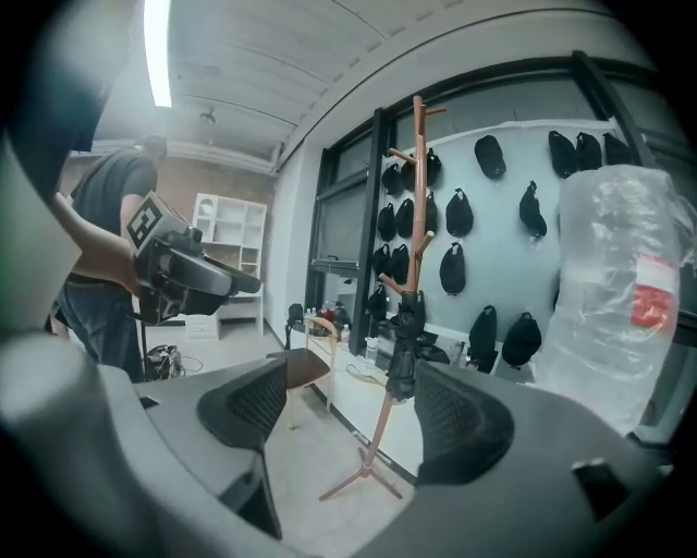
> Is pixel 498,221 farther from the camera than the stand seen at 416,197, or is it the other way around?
pixel 498,221
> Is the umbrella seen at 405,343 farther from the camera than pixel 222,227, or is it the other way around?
pixel 222,227
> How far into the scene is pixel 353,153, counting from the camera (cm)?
165 cm
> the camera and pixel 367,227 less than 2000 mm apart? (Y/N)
Y
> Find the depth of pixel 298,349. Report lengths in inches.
48 in
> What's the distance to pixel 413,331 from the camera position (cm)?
37 cm
